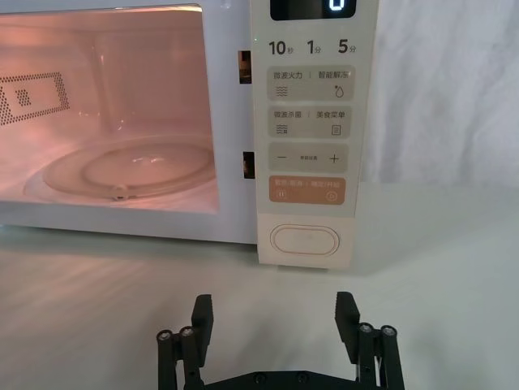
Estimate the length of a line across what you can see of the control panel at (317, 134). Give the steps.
True span ≈ 7.7 cm
Endpoints: (255, 134), (363, 134)
Apparent span = 363 - 255 = 108 px
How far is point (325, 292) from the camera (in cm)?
27.2
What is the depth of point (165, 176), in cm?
38.3
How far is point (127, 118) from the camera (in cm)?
57.2
